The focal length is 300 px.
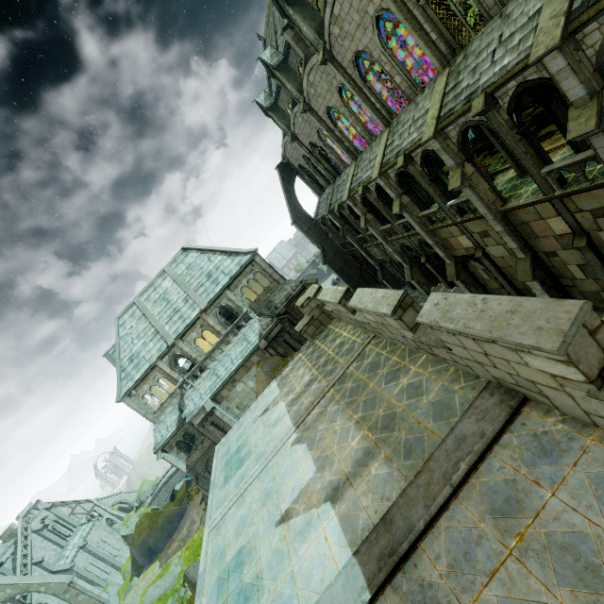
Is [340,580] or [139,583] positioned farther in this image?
[139,583]

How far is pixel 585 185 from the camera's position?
12.0 m

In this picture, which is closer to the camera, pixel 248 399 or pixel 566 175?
pixel 566 175

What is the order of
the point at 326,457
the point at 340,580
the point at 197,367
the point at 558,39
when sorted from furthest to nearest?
1. the point at 197,367
2. the point at 558,39
3. the point at 326,457
4. the point at 340,580

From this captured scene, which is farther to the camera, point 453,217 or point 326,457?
point 453,217

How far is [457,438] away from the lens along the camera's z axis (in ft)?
17.6

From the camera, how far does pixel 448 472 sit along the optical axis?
16.6 feet

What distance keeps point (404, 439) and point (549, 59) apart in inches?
493

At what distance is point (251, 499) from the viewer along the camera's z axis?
9125mm

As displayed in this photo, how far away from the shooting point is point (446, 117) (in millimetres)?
14328

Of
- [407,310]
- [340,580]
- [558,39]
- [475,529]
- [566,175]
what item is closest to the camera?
[475,529]

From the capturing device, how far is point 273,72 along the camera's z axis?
82.9 ft

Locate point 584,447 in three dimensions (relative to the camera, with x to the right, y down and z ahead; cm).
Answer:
(377, 195, 403)

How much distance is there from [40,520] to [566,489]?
5778 centimetres

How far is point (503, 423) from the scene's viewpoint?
4.97 metres

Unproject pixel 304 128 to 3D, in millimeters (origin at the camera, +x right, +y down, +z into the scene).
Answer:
(228, -16737, 29188)

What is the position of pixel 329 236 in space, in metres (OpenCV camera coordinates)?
(3.56, -8.39, 38.62)

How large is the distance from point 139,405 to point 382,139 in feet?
100

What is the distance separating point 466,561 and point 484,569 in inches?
9.8

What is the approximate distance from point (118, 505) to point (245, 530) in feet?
225

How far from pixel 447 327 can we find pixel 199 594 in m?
9.18

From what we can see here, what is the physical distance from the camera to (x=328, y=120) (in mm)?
25531

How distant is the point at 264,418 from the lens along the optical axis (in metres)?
12.7
